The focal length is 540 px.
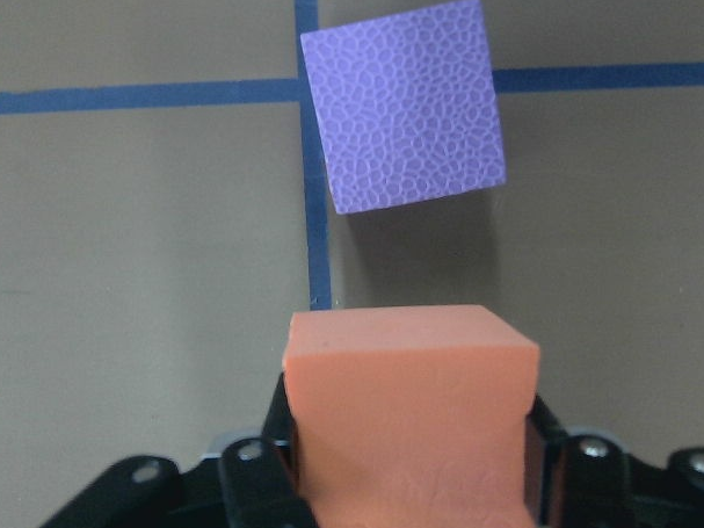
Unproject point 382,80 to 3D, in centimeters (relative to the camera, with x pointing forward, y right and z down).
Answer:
(17.3, 1.0, -5.9)

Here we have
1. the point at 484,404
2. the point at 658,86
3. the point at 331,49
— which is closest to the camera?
the point at 484,404

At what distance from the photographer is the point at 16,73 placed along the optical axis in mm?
241

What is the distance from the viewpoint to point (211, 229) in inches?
9.87

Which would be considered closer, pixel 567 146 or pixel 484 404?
pixel 484 404

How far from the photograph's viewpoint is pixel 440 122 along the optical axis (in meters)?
0.18

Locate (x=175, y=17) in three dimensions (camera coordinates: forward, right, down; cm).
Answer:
(23.4, -7.6, -10.5)

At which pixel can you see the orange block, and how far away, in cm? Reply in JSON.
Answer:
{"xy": [411, 417], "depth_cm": 13.3}

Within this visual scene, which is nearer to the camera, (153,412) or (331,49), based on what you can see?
(331,49)

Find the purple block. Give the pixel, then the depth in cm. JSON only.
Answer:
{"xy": [403, 101], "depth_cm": 17.4}

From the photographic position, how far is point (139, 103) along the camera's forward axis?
0.792 ft

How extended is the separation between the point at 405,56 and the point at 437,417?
0.363 ft

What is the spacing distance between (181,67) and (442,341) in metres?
0.17

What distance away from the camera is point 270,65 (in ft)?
0.77

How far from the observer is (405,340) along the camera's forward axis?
0.455 feet

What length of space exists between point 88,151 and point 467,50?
17.3 cm

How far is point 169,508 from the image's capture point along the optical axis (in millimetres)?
101

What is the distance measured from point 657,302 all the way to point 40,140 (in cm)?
29.2

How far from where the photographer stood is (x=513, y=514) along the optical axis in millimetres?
135
